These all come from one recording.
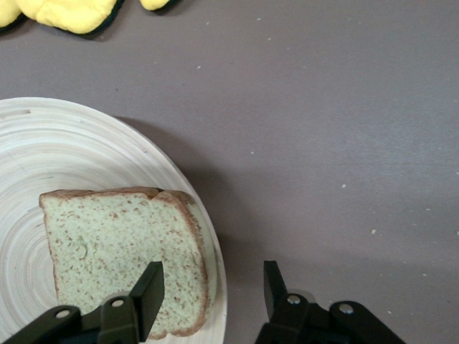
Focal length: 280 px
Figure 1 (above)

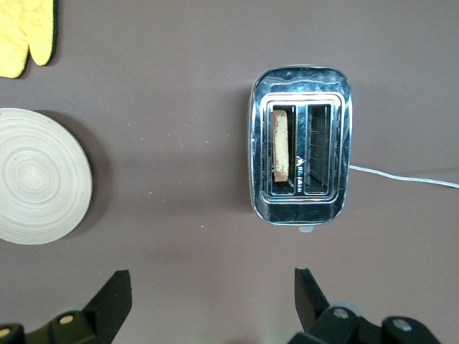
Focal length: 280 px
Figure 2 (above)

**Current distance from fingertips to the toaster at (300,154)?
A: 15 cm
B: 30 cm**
B

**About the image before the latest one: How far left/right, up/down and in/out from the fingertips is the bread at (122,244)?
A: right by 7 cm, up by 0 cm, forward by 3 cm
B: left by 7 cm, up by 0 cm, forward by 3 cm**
B

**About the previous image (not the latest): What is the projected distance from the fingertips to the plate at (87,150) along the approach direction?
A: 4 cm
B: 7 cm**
B

